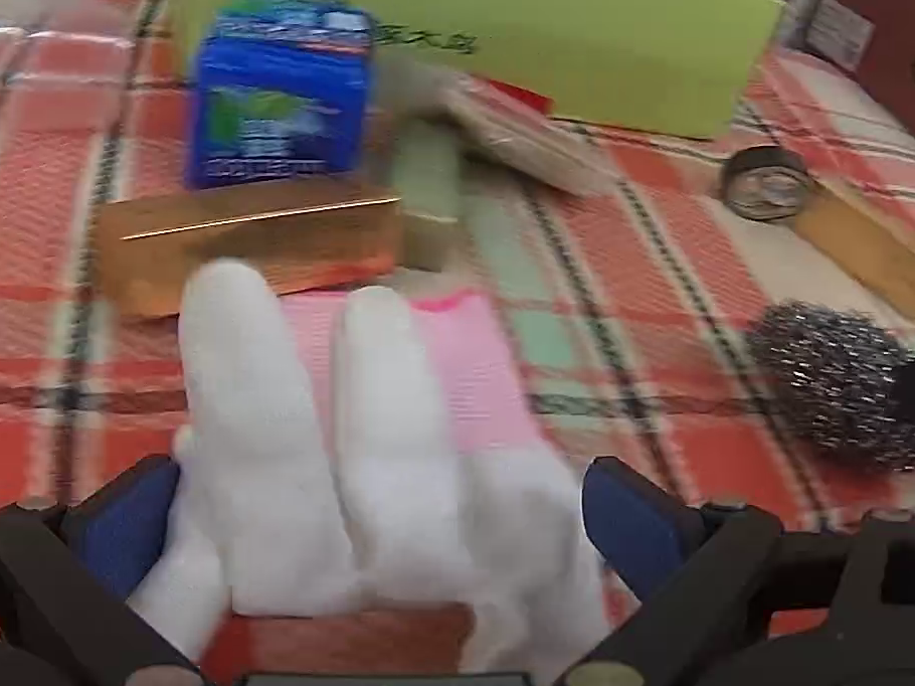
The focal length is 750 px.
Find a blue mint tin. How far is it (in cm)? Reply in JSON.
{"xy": [284, 101], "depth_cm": 21.5}
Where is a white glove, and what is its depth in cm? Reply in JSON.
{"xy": [352, 468], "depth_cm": 13.9}
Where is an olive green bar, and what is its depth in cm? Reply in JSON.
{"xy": [428, 198], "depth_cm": 22.5}
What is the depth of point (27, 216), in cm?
21.2
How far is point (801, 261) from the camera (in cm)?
29.8
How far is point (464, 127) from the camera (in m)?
0.252
